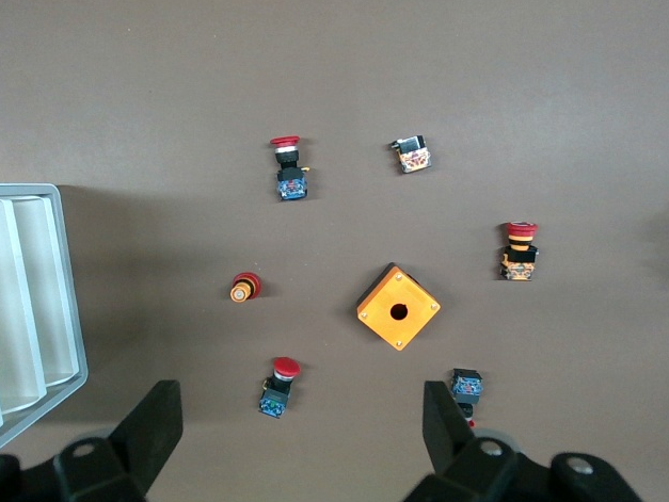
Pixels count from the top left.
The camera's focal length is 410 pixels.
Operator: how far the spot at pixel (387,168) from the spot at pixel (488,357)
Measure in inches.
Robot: 11.8 inches.
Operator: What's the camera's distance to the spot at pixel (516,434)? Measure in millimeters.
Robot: 600 millimeters.
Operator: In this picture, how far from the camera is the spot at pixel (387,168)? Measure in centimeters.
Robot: 53.8 centimeters.
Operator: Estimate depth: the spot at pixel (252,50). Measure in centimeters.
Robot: 51.6 centimeters.
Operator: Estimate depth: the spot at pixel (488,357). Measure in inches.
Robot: 22.8 inches.
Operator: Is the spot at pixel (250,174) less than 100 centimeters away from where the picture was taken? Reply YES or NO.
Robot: YES.
